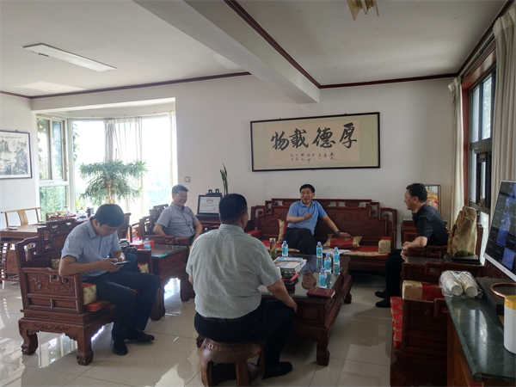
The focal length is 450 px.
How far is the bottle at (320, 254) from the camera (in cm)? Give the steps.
Edge pixels: (319, 241), (319, 271)
Actual size ≈ 33.3 cm
Apparent size = 271 - 241 = 30 px
Depth = focal length · actual size / apparent size = 450 · 33.3 / 30 = 499.5 cm
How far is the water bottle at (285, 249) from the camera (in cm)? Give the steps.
Edge pixels: (285, 240), (285, 257)
Actual size ≈ 17.4 cm
Apparent size = 257 - 240 = 17 px
Depth = focal length · actual size / apparent size = 450 · 17.4 / 17 = 460.6 cm
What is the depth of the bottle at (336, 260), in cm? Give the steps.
Edge pixels: (336, 247), (336, 274)
Actual size ≈ 29.4 cm
Apparent size = 274 - 247 = 27 px
Depth = focal length · actual size / apparent size = 450 · 29.4 / 27 = 490.0 cm
